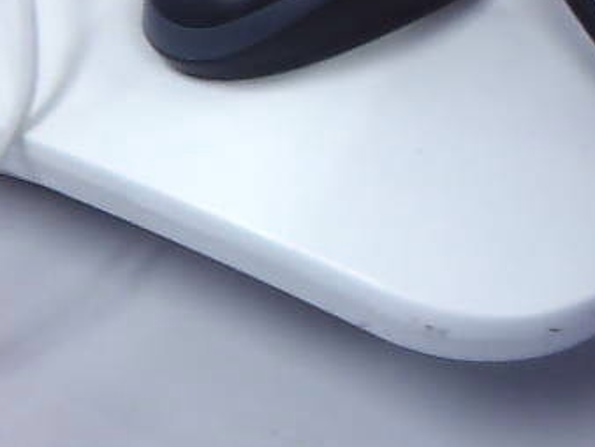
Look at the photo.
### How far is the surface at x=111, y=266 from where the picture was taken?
0.235 m, roughly.

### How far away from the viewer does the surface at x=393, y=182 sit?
0.190 m or so.

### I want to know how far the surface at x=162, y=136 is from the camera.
0.200 m, roughly.

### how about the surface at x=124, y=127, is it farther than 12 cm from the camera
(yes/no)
yes

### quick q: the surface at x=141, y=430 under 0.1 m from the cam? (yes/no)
no

